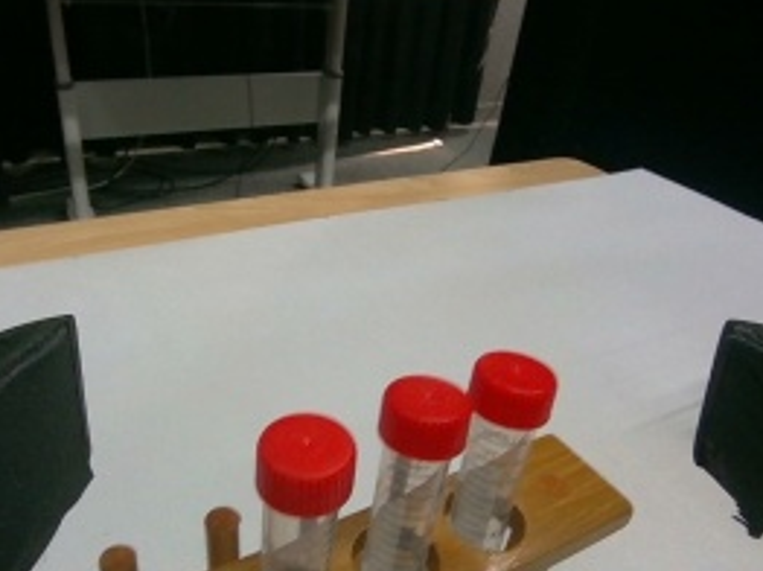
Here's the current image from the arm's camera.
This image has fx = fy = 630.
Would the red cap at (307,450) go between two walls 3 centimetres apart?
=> yep
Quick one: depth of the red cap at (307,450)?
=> The camera is 12.7 centimetres from the red cap at (307,450).
